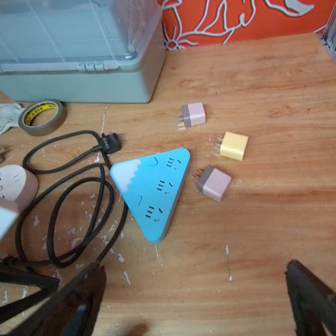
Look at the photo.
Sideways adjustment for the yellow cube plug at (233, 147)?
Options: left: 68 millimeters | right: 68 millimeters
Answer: right: 68 millimeters
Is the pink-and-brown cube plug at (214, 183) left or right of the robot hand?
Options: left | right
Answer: right
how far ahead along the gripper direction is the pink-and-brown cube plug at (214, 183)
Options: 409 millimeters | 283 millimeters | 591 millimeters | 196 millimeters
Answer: 196 millimeters
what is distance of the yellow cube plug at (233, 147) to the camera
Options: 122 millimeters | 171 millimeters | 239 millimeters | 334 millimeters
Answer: 334 millimeters
